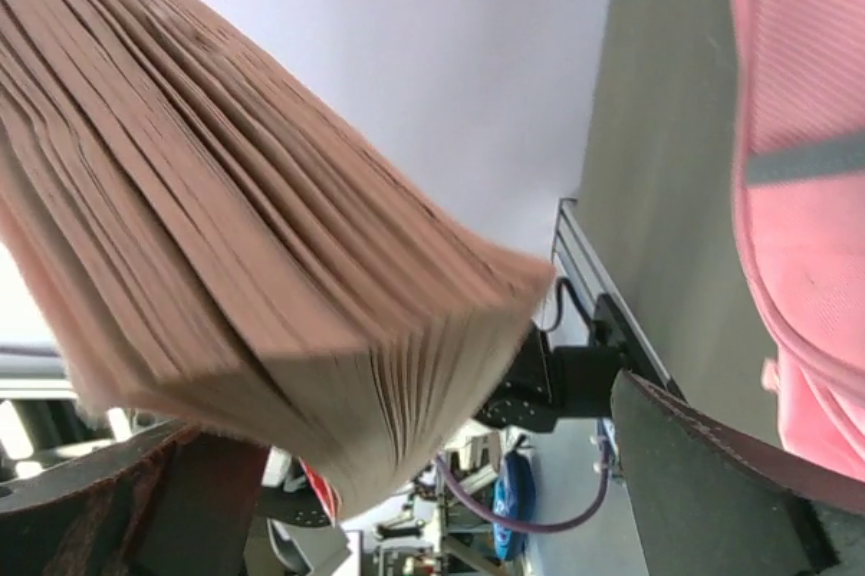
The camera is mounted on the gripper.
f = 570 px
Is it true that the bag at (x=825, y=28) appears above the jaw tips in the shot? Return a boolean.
True.
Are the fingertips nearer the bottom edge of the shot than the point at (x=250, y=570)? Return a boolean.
False.
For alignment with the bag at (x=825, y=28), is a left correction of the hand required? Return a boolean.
false
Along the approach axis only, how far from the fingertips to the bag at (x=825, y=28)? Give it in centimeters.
Close to 6.4 cm.
